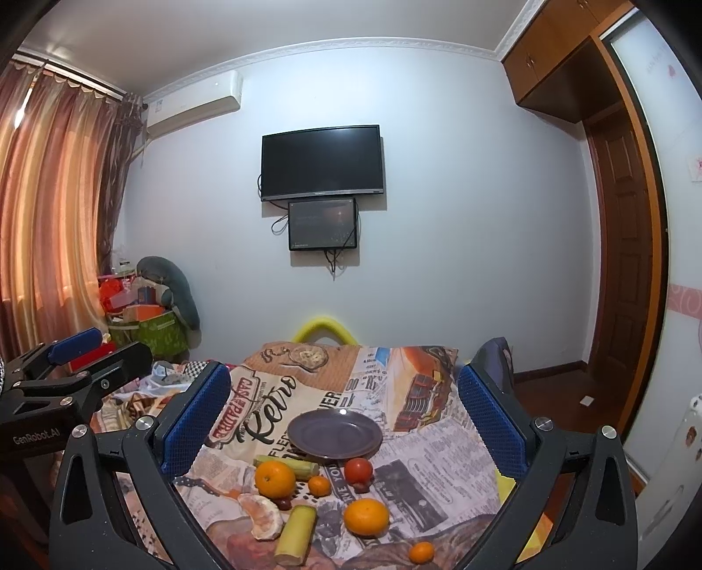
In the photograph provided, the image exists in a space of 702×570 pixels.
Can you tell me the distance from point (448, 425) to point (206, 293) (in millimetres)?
1676

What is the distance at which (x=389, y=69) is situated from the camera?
4.518 feet

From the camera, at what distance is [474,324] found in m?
1.582

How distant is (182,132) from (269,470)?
7.286ft

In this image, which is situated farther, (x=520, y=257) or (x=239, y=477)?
(x=520, y=257)

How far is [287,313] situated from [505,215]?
5.040 ft

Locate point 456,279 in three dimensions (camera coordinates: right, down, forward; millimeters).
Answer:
(688, -71, 1552)

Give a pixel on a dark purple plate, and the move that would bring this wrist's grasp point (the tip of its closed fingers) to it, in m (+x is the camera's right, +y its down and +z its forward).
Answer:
(334, 433), offset (-0.018, 0.267, 0.391)

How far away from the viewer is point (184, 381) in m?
0.842

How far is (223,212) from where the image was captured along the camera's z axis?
1.611 m

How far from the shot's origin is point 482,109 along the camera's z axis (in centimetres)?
136.5

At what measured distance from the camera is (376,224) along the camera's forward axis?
60.98 inches

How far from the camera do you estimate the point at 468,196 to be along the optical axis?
147.4 cm

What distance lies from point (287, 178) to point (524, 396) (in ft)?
6.806

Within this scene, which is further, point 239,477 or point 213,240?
point 213,240

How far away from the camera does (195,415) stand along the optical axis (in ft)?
0.267

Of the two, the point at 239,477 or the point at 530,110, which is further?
the point at 530,110

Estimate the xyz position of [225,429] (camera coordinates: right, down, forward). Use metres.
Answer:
(-0.262, 0.310, 0.512)
